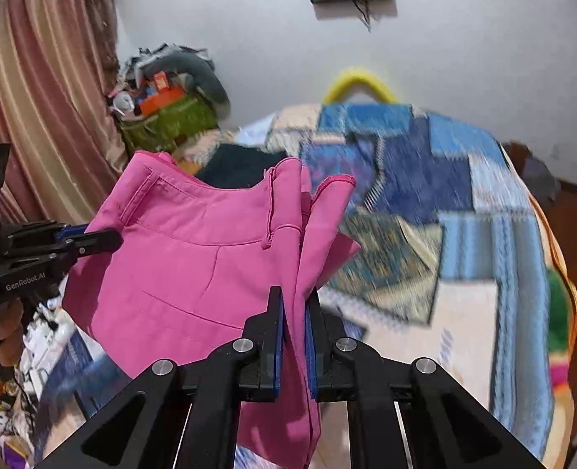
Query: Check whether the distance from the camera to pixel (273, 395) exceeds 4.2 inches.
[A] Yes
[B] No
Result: B
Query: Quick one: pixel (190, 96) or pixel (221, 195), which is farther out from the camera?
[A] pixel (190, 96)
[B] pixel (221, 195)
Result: A
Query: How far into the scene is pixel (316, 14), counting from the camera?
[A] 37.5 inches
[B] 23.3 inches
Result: A
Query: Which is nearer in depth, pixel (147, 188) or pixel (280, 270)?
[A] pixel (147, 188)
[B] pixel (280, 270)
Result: B
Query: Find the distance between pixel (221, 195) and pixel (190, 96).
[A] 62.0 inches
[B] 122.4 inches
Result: A
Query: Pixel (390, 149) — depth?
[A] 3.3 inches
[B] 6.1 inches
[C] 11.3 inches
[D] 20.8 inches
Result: D
